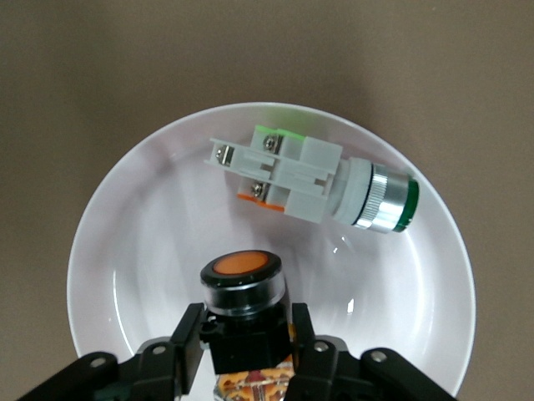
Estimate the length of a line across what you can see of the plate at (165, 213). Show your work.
Real span ≈ 17.1 cm
Opposite edges: (81, 220), (468, 259)
Span in the image = √((468 - 81)² + (259 - 220)²) = 389 px
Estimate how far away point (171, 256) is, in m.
0.165
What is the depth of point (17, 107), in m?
0.164
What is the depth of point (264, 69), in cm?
15.1
